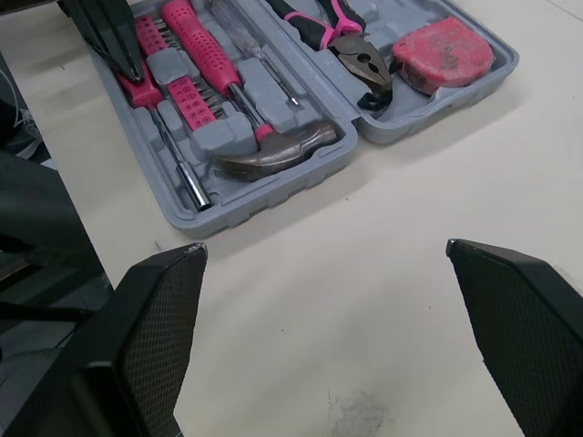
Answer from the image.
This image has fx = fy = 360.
Seen from the camera, the point at [334, 288] lies at a depth of 19 cm.
The depth of the point at [276, 307] is 18 cm.
In camera coordinates, the point at [102, 121] has a depth of 24 cm.
The range from the camera to the point at [351, 408] is 16 cm.
The camera sees the point at [560, 289] at a depth of 7 cm.
The range from the camera to the point at [312, 309] is 18 cm.
The point at [425, 216] sits 21 cm from the camera.
